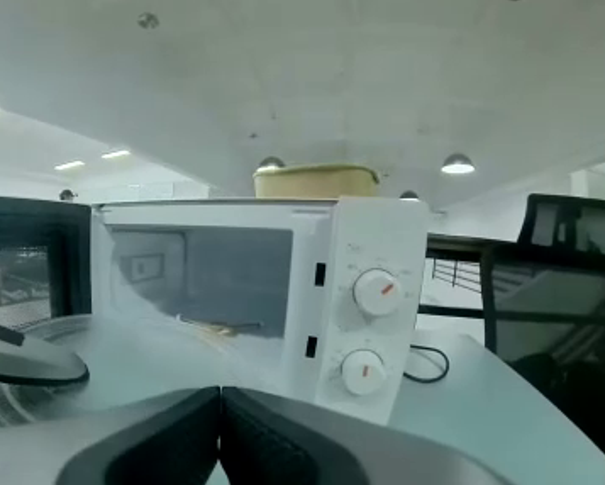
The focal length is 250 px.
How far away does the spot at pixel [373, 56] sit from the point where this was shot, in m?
2.98

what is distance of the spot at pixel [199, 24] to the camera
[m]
2.20

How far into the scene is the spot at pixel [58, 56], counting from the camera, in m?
1.49

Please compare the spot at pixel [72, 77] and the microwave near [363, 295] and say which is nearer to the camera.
microwave near [363, 295]

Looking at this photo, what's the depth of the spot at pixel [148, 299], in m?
0.45

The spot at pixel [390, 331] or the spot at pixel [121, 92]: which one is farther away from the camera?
spot at pixel [121, 92]

